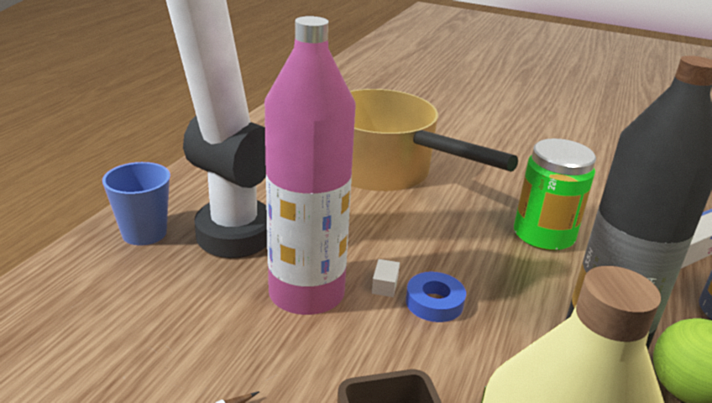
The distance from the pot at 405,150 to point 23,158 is 1998 mm.
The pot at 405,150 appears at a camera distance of 912 mm.
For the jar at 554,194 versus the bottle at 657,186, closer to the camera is the bottle.
